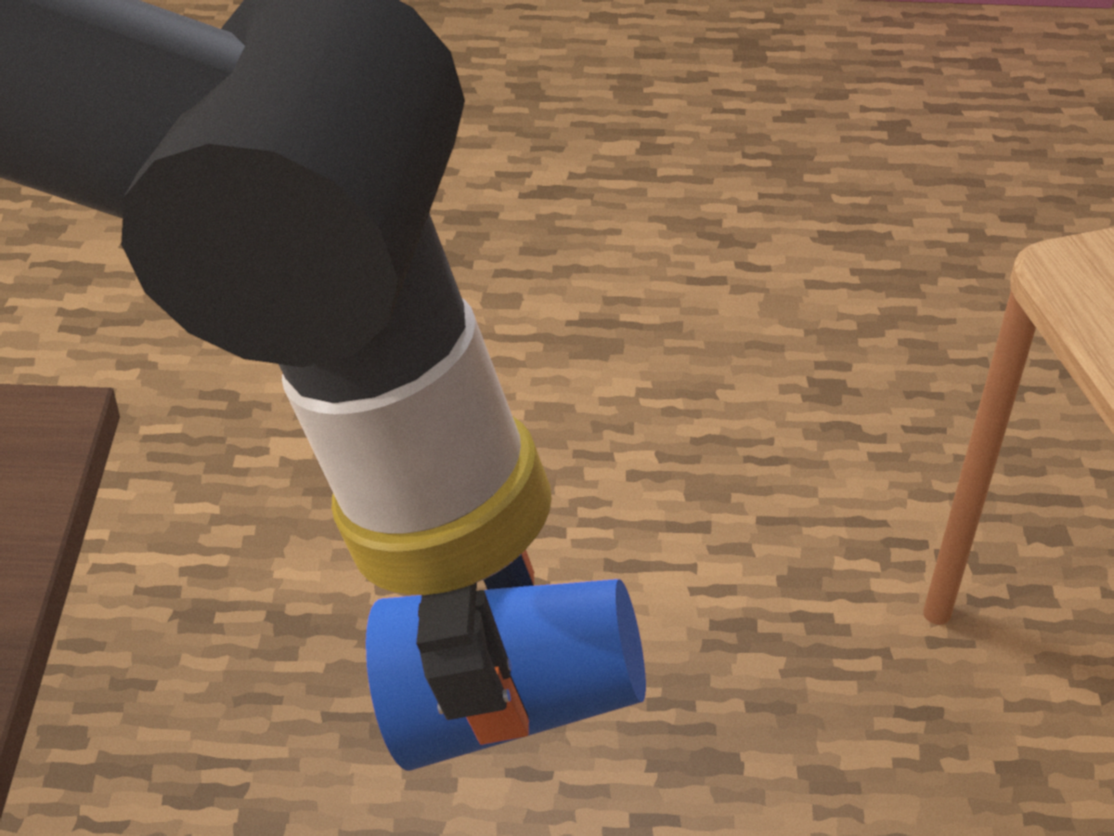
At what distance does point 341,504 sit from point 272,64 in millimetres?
167

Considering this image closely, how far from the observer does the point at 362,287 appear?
51.5cm

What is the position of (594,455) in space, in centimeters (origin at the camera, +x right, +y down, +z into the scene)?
(4.1, 4.1, 186.7)

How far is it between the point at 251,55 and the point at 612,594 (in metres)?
0.256

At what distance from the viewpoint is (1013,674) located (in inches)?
65.82

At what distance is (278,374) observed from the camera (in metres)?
1.946

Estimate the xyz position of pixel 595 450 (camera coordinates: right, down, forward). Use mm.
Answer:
(42, 36, 1872)

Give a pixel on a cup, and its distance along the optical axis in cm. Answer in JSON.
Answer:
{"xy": [545, 646], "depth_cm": 65.7}

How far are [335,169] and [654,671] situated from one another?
1.228 meters

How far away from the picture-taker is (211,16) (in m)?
2.458

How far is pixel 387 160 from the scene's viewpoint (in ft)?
1.681

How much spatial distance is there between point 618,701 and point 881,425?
1.291m

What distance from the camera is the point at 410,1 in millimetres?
2496

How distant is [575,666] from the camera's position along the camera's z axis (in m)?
0.655

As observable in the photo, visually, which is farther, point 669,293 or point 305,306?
point 669,293

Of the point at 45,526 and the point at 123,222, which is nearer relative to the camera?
the point at 123,222

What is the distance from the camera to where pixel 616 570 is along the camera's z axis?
1754 millimetres

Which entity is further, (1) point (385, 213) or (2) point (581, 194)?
(2) point (581, 194)
